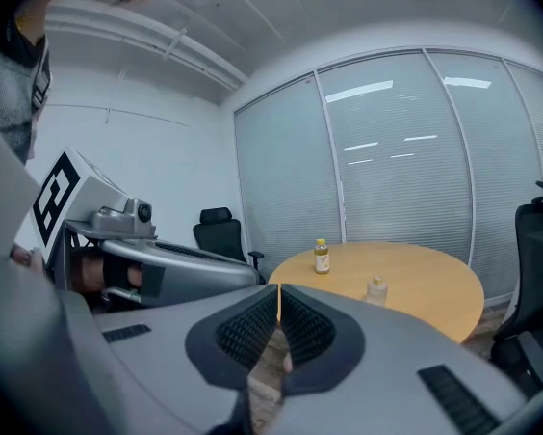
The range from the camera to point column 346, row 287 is 52 cm.
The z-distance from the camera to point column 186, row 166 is 138 cm.
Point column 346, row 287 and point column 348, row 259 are 29 cm apart.
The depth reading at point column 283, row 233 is 143 cm.
